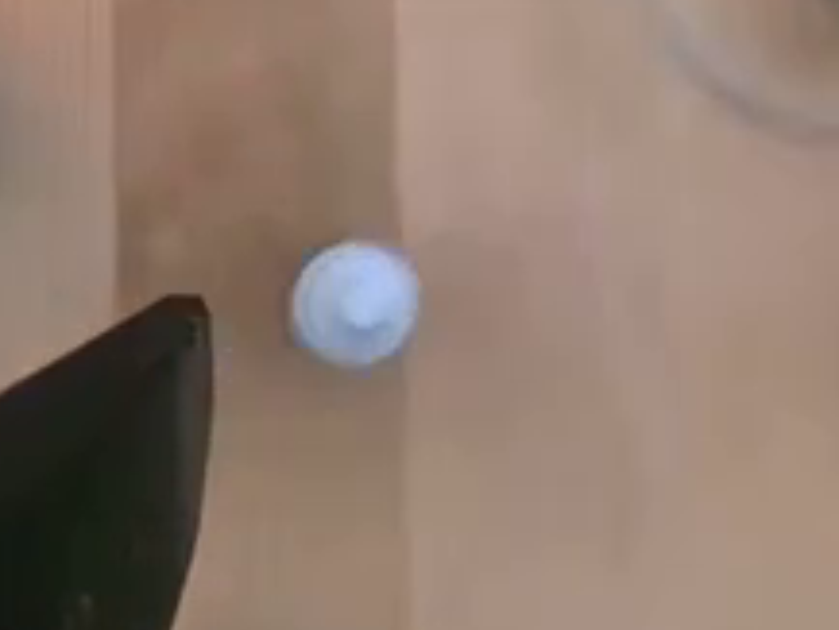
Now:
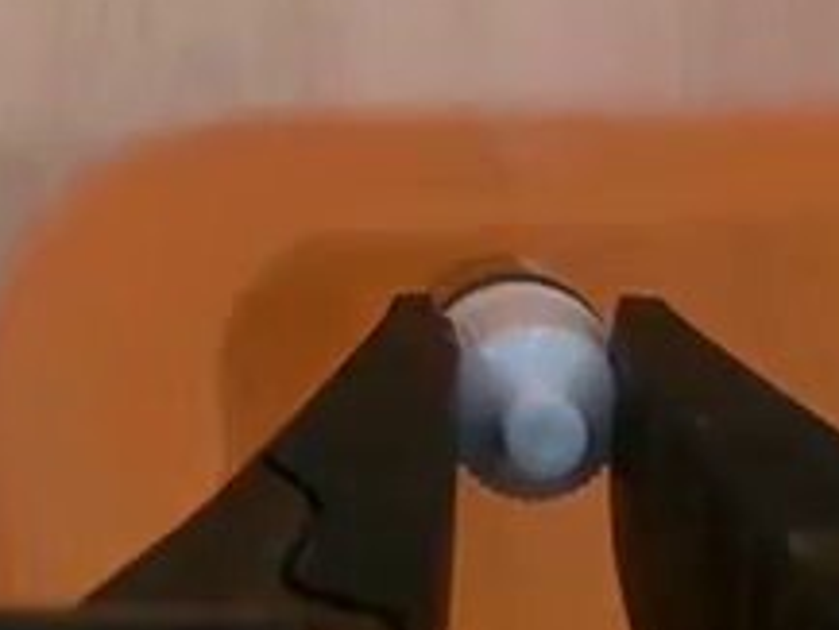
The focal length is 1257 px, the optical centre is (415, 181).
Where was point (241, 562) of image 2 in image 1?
on the gripper
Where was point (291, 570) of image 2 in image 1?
on the gripper
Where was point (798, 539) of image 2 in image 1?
on the gripper
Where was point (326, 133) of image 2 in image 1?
out of view
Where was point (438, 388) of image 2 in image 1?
on the gripper
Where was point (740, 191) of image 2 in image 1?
out of view
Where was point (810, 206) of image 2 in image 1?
out of view
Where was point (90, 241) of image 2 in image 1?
out of view
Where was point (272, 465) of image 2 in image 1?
on the gripper
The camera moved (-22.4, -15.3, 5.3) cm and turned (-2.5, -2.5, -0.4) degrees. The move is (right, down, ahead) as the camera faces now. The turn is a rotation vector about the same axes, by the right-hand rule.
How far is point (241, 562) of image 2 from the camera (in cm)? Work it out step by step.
In image 1: it moves with the camera, so can't triangulate
Estimated depth ≈ 6.4 cm
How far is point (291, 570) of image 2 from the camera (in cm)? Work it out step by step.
In image 1: it moves with the camera, so can't triangulate
Estimated depth ≈ 6.3 cm
